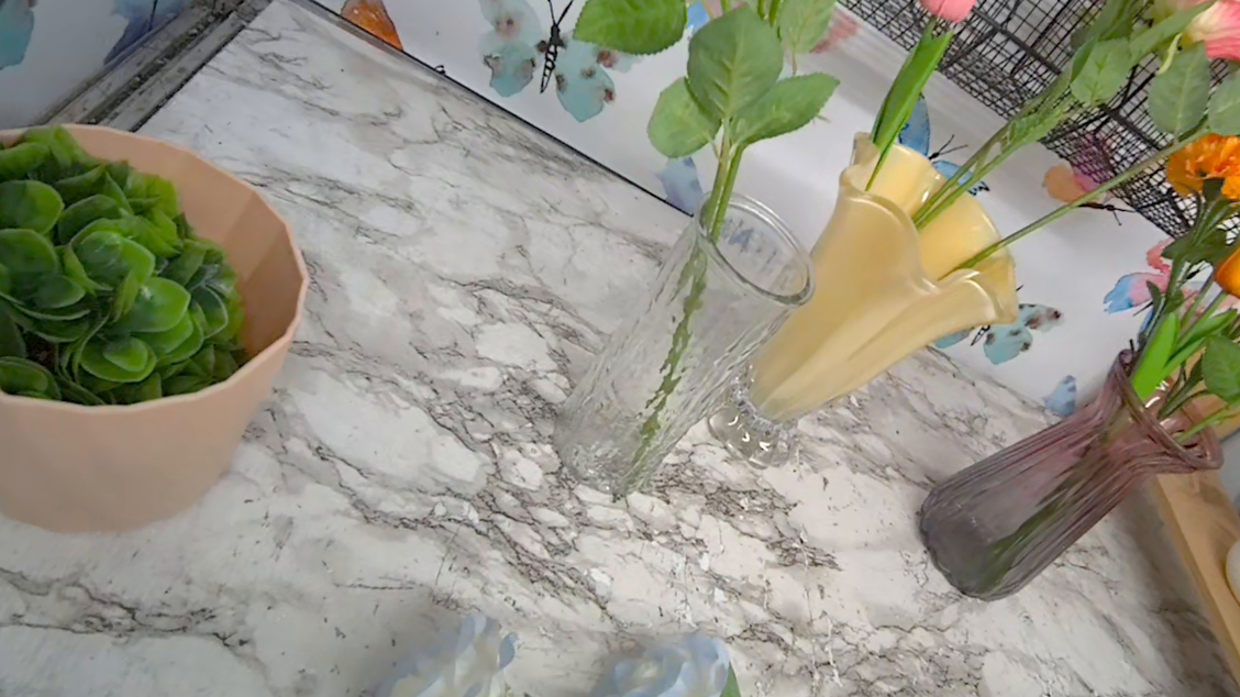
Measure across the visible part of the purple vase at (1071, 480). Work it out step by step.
Actual span: about 19.9 cm
Edge pixels: (942, 572), (1156, 420)
Span in the image = sqrt((1156 - 942)^2 + (572 - 420)^2) = 262 px
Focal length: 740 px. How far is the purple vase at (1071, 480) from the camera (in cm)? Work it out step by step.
Distance from the camera = focal length * actual span / span in the image = 740 * 19.9 / 262 = 56.2 cm
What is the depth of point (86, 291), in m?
0.264
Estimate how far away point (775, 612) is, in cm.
51.1
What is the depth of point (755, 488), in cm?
57.1
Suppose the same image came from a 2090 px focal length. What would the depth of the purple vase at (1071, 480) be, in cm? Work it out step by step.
Distance from the camera = focal length * actual span / span in the image = 2090 * 19.9 / 262 = 158.7 cm
